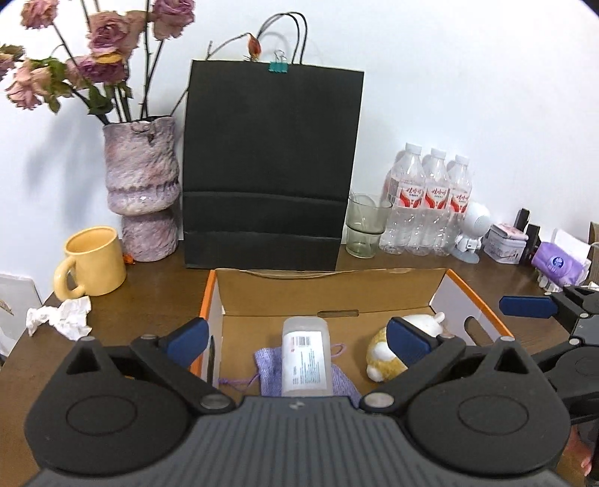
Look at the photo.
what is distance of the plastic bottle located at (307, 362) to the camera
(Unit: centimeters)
21.4 centimeters
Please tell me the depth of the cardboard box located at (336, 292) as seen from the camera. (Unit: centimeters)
35.8 centimeters
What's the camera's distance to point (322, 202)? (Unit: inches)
16.6 inches
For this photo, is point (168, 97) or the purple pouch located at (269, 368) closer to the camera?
The purple pouch located at (269, 368)
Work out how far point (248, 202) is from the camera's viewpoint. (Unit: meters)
0.414 meters
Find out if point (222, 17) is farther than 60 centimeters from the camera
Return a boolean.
False
